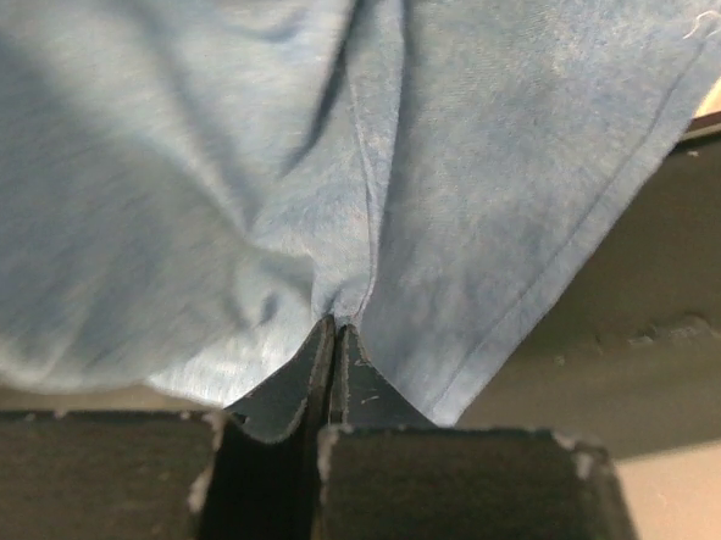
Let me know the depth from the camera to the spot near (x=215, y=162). 15.3 cm.
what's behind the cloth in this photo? there's a dark, scuffed surface behind it, with a paler area at the bottom right corner.
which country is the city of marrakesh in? morocco
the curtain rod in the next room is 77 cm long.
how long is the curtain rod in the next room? the curtain rod in the next room is 77 cm long.
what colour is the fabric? light greyish blue
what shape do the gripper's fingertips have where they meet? tapered to a point
